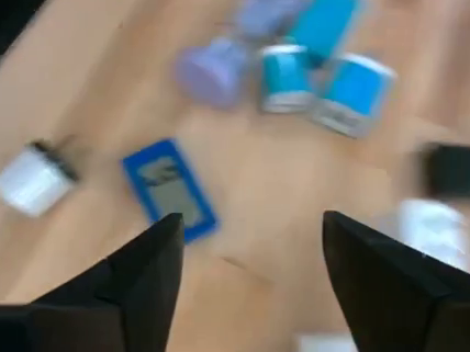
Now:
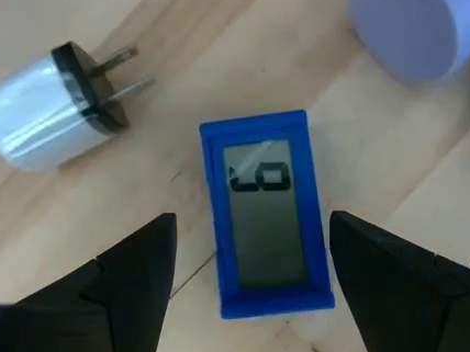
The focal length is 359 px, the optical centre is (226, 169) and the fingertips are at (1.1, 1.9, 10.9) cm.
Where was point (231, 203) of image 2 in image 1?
[151, 194]
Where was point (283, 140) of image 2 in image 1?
[168, 154]
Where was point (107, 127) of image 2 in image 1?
[71, 179]
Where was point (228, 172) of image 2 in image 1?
[144, 180]
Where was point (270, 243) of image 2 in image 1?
[180, 208]
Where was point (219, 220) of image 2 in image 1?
[147, 205]
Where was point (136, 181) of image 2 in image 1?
[95, 206]
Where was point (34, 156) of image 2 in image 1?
[35, 203]
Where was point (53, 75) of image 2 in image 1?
[32, 155]
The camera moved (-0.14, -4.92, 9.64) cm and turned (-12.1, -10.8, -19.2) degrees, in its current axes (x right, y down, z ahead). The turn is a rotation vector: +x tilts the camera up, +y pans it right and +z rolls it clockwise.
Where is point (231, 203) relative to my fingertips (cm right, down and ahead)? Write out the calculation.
Same point in image 1: (151, 194)
Lens distortion: small
Corrected for the turn = (151, 194) rotated by (12.1, 10.8, 19.2) degrees = (227, 105)
Disparity in y = 105 - 203 = -98 px
Pixels from centre = 105 - 169 = -64 px
Depth = (focal length · move down - pixels from centre · move ahead) / disparity = (359 · (-4.92) - (-64) · 9.64) / (-98) = (-1766.28 - (-616.96)) / (-98) = -1149.32 / (-98) = 11.7 cm
Right of the camera = (x - centre x) · depth / focal length = (231 - 226) · 11.7 / 359 = 0.2 cm
Down from the camera = (y - centre y) · depth / focal length = (203 - 169) · 11.7 / 359 = 1.1 cm
Offset = (right, down, depth) - fingertips = (0.2, 1.1, 11.7) - (1.1, 1.9, 10.9) = (-0.9, -0.8, 0.8) cm
Would the fingertips close on that exact spot? maybe
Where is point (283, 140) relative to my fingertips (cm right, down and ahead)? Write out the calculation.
Same point in image 1: (168, 154)
Lens distortion: small
Corrected for the turn = (168, 154) rotated by (12.1, 10.8, 19.2) degrees = (256, 70)
Disparity in y = 70 - 140 = -70 px
Pixels from centre = 70 - 169 = -99 px
Depth = (focal length · move down - pixels from centre · move ahead) / disparity = (359 · (-4.92) - (-99) · 9.64) / (-70) = (-1766.28 - (-954.36)) / (-70) = -811.92 / (-70) = 11.6 cm
Right of the camera = (x - centre x) · depth / focal length = (283 - 226) · 11.6 / 359 = 1.8 cm
Down from the camera = (y - centre y) · depth / focal length = (140 - 169) · 11.6 / 359 = -0.9 cm
Offset = (right, down, depth) - fingertips = (1.8, -0.9, 11.6) - (1.1, 1.9, 10.9) = (0.7, -2.8, 0.7) cm
Would the fingertips close on that exact spot? no
